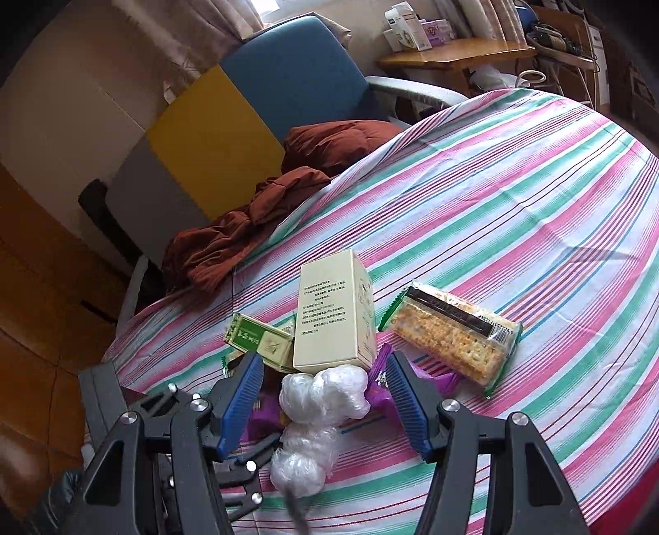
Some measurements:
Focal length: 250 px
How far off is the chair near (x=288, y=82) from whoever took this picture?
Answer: Maybe 614 millimetres.
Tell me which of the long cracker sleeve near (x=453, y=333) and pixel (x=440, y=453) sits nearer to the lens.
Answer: Pixel (x=440, y=453) is in front.
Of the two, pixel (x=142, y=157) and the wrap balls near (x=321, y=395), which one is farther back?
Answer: That's pixel (x=142, y=157).
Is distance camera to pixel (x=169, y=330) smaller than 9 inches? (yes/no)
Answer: No.
